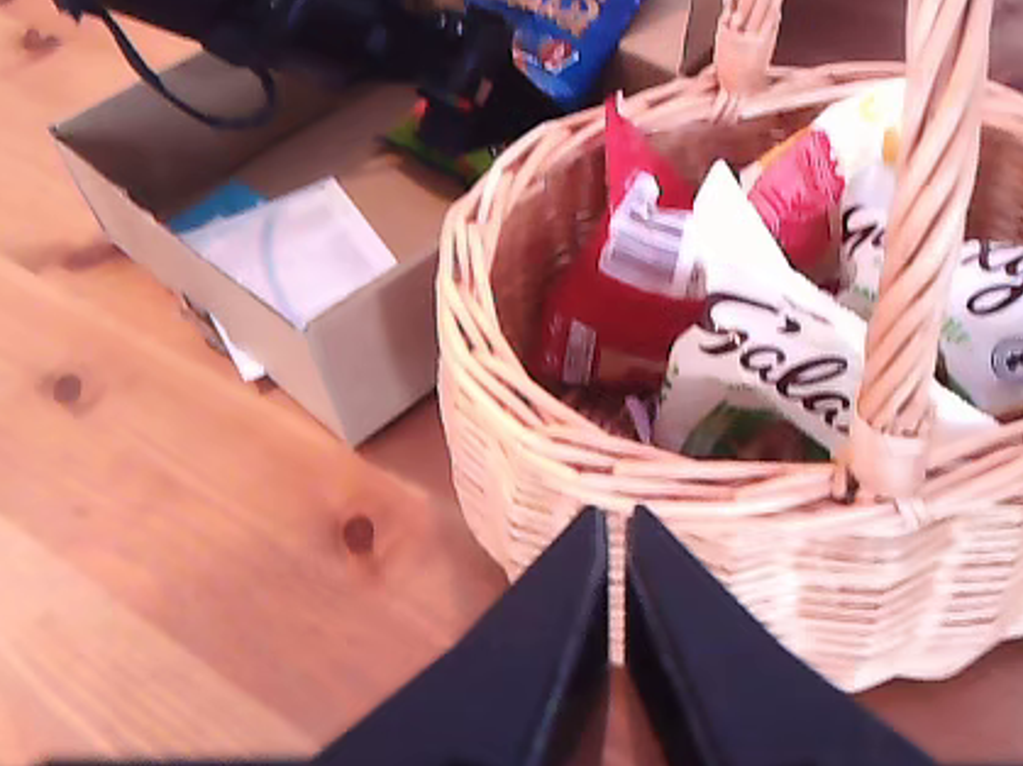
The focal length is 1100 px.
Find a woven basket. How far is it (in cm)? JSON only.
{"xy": [892, 559], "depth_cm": 27.2}
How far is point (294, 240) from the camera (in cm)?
50.5
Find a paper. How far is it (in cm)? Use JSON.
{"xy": [301, 252], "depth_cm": 49.8}
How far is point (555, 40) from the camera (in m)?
0.492
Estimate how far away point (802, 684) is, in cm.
8.9
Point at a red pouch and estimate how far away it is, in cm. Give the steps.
Position in the image: (616, 308)
Opposite edges: (598, 380), (667, 162)
Span in pixels = sqrt((667 - 598)**2 + (380 - 162)**2) = 229 px
True span ~ 8.1 cm
Depth = focal length * true span / span in pixels = 1100 * 8.1 / 229 = 38.9 cm
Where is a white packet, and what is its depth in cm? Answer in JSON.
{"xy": [772, 345], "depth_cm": 30.6}
